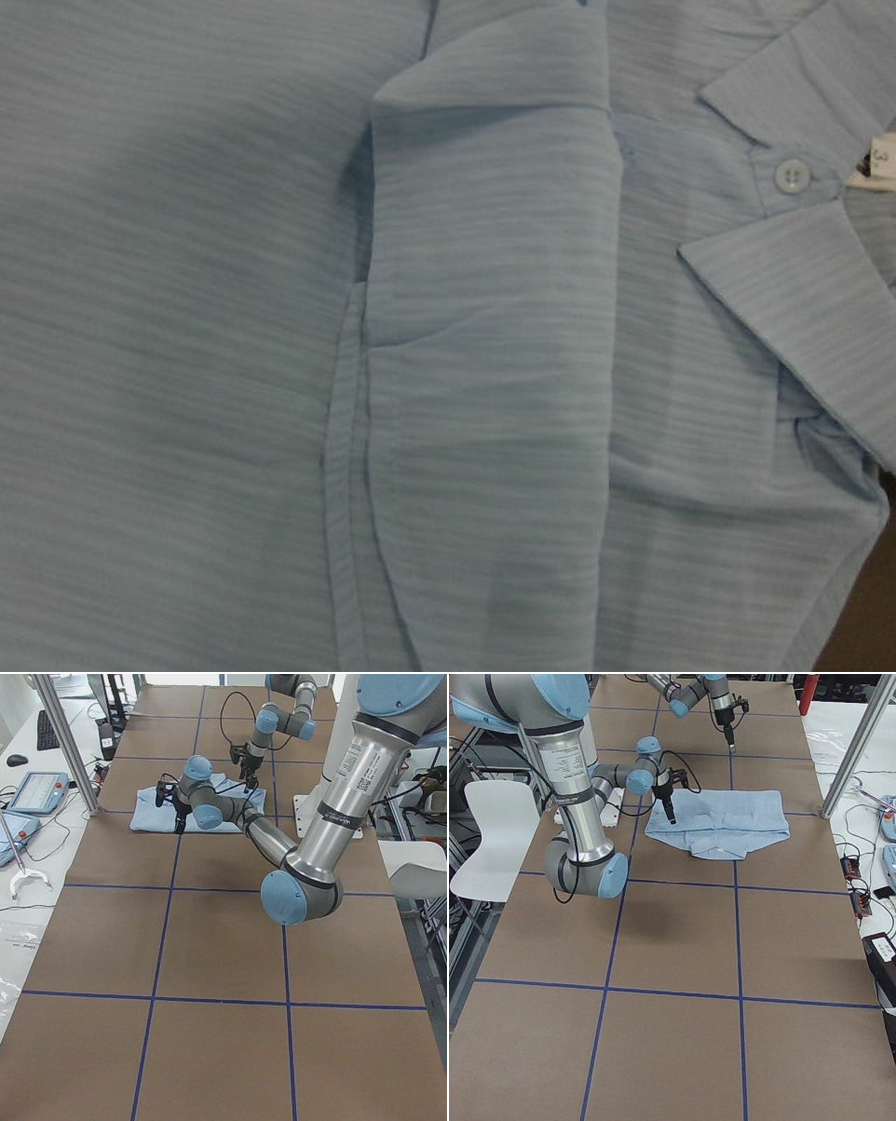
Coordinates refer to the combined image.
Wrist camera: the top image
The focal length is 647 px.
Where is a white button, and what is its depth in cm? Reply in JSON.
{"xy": [793, 173], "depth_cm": 23.7}
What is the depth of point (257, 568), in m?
0.191
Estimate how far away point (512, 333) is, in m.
0.208
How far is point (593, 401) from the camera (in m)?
0.200
